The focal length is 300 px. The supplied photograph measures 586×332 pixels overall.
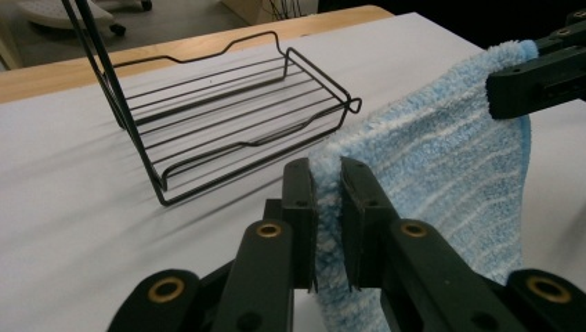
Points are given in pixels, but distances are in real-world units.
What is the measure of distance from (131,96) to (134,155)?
92mm

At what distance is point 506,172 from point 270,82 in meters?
0.28

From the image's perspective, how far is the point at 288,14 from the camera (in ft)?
5.63

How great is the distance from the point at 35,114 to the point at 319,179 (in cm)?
32.7

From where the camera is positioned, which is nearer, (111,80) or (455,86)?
(455,86)

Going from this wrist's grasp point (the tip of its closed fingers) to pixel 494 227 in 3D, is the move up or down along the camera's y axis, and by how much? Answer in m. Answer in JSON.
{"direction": "down", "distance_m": 0.025}

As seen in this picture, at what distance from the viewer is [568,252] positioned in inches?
10.35

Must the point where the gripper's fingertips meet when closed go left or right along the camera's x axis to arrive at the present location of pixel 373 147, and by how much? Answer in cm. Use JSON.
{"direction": "right", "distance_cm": 1.9}

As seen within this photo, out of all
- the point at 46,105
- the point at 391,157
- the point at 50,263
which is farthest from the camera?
the point at 46,105

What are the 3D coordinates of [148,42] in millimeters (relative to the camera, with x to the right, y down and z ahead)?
(-737, -631, 1517)

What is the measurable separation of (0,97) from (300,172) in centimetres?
39.7

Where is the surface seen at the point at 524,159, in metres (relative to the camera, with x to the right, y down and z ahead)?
(0.119, -0.003, 0.153)

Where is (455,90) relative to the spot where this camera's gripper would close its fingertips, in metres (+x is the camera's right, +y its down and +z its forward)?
(0.058, -0.039, 0.011)

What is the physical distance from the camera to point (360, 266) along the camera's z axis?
76mm

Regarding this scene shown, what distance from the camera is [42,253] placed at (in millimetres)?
206

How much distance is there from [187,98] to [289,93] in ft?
0.39

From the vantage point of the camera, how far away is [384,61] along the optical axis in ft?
1.49

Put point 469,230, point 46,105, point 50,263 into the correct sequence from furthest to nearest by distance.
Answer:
point 46,105 → point 50,263 → point 469,230

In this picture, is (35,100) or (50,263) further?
(35,100)

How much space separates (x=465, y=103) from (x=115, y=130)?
29.4 centimetres

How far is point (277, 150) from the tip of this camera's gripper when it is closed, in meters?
0.19

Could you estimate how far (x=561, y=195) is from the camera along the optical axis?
12.18 inches

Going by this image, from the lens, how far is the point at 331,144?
107 millimetres

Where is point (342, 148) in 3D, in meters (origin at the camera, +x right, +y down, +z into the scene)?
(0.017, -0.006, 0.104)

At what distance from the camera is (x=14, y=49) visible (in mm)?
1224

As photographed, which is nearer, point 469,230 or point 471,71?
point 471,71

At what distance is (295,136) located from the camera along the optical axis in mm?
317
